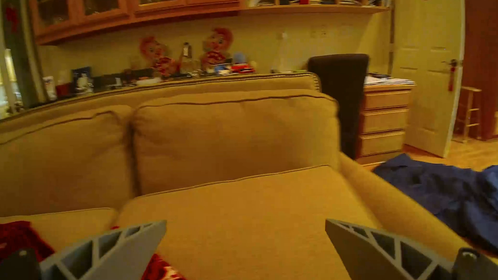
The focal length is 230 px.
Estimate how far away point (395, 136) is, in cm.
197.2
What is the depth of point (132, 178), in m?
0.688
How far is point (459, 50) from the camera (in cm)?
160.9
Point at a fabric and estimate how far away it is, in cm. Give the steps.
Location: (193, 139)
Endpoints: (135, 148), (337, 122)
Span in the image = √((337 - 135)² + (148 - 122)²) = 204 px
Actual span ≈ 63.7 cm
Depth = focal length · actual span / span in the image = 230 · 63.7 / 204 = 71.8 cm
